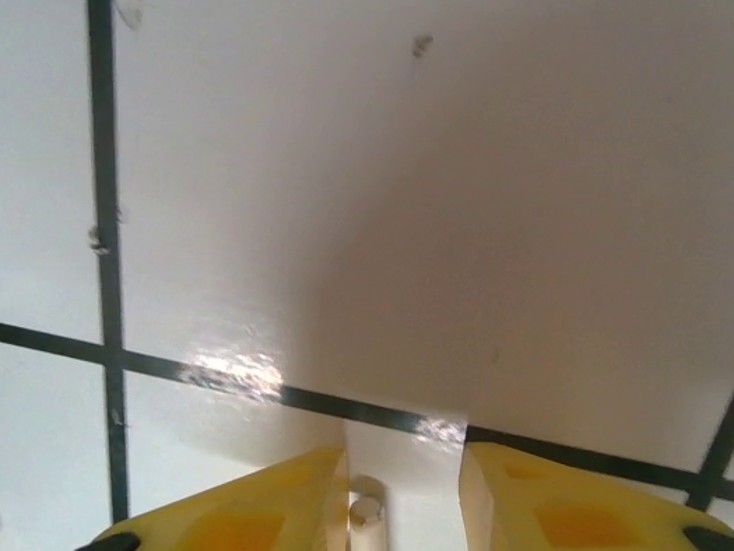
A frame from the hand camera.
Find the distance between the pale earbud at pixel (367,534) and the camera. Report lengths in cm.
9.5
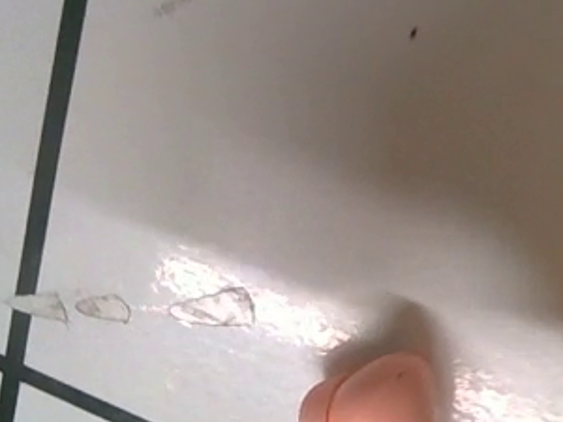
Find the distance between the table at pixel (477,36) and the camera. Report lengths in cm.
9.9
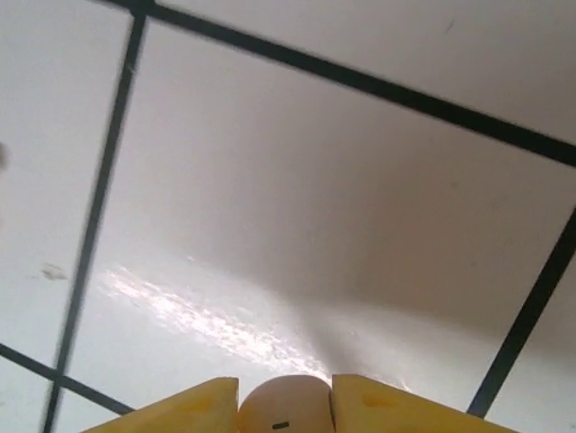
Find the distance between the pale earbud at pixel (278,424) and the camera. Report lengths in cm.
9.0
